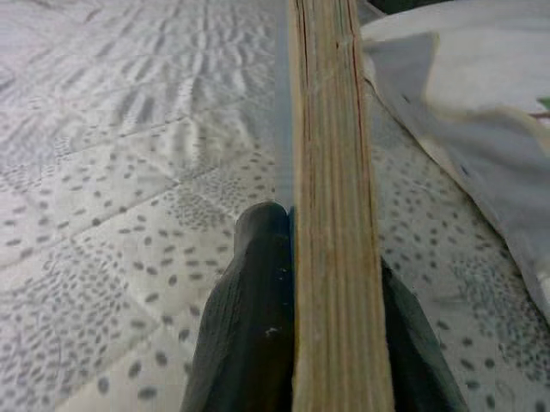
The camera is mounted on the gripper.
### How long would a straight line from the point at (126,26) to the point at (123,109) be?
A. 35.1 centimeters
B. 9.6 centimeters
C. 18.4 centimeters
A

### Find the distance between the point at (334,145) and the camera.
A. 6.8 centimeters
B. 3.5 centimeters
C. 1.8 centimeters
A

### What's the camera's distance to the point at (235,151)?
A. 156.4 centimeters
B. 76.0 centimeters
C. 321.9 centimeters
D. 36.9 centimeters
D

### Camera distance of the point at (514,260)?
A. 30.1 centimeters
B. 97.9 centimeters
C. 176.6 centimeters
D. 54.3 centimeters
A

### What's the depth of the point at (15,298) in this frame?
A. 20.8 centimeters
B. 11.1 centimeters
A

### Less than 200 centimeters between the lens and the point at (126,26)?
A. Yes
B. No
A

